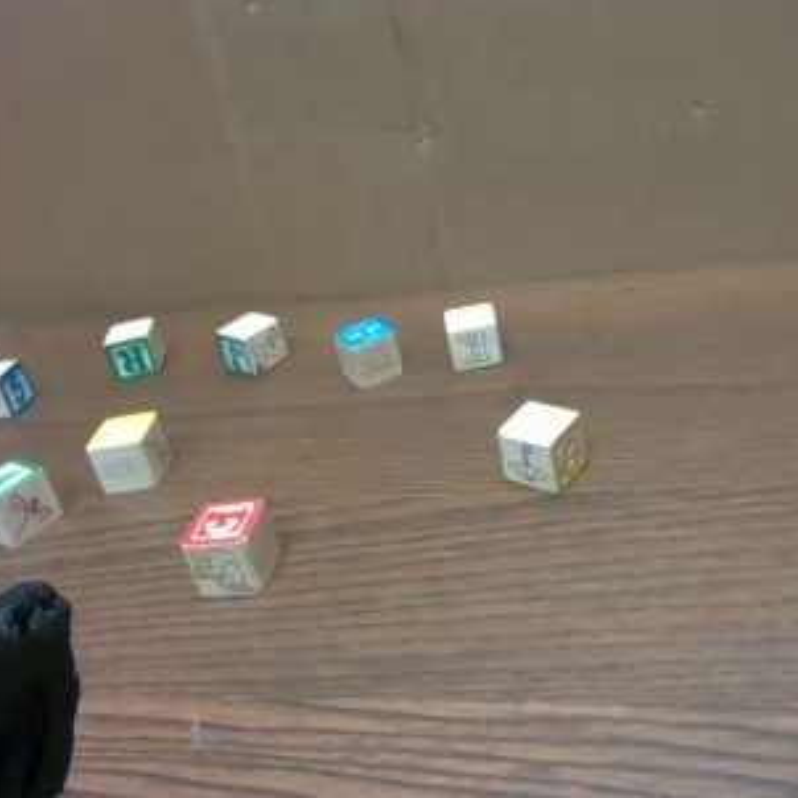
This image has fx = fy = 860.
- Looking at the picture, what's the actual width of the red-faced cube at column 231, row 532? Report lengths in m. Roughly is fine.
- about 0.04 m
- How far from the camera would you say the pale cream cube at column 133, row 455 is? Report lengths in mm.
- about 455 mm
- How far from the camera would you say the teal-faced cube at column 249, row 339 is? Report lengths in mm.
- about 556 mm
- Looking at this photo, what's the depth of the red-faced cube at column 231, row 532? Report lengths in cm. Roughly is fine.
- about 37 cm
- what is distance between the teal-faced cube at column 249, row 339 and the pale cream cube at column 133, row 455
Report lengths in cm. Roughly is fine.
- about 12 cm
